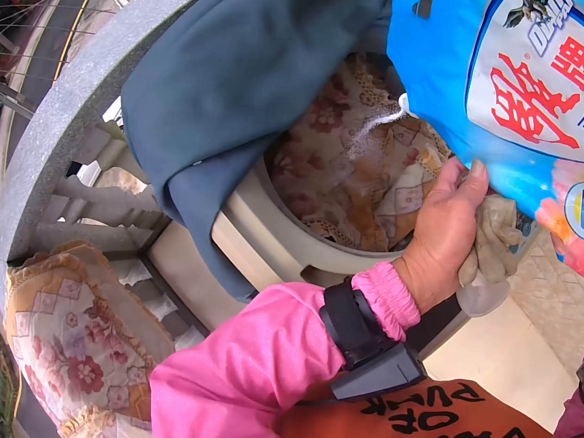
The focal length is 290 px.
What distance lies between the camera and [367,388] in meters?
0.177

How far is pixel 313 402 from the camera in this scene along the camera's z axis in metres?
0.220

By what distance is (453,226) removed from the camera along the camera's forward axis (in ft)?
0.597

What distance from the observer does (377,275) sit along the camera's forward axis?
0.202 m

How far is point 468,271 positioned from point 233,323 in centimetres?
18.6

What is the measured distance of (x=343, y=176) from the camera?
72.2 centimetres

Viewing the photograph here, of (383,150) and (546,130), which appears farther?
(383,150)

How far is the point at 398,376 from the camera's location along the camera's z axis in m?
0.168

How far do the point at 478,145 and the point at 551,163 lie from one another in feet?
0.220

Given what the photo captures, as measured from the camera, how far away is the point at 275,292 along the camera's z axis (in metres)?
0.248

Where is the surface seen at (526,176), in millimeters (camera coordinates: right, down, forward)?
(194, -36, 178)

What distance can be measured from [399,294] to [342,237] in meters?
0.357

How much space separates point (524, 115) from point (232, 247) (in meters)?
0.273

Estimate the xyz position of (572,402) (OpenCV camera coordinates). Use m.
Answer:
(0.353, 0.264, 0.176)

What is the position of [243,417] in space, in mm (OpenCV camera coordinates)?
(-41, 133, 160)

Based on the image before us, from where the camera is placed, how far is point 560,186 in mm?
153

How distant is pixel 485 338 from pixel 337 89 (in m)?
1.510

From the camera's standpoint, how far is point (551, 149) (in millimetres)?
130

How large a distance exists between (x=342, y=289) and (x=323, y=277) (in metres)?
0.089
